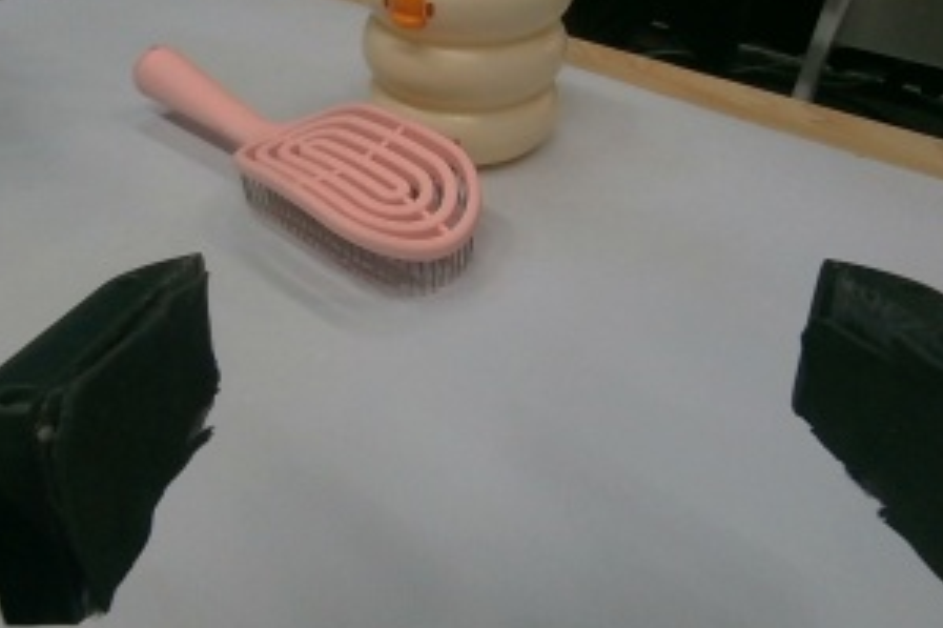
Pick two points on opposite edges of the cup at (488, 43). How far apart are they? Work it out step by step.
Actual span ~ 9.5 cm
Endpoints: (366, 26), (563, 54)
Span in pixels = sqrt((563 - 366)**2 + (54 - 26)**2) = 199 px
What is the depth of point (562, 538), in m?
0.194
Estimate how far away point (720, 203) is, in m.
0.326
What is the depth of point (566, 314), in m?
0.266
